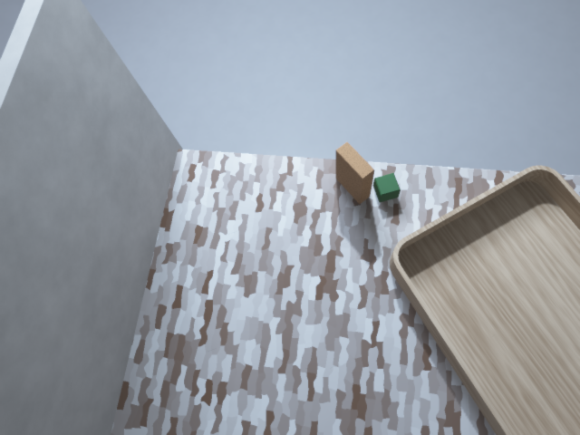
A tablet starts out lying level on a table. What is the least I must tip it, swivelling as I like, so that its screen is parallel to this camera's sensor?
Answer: 21°.
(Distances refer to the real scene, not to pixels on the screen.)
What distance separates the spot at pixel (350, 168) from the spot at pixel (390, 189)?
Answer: 0.09 metres.
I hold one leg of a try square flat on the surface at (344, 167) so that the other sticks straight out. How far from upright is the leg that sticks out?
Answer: 89°.
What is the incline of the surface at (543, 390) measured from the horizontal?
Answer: 0°.
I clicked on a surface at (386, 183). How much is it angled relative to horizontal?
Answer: 0°.
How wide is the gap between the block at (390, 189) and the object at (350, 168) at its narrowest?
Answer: 0.01 metres.
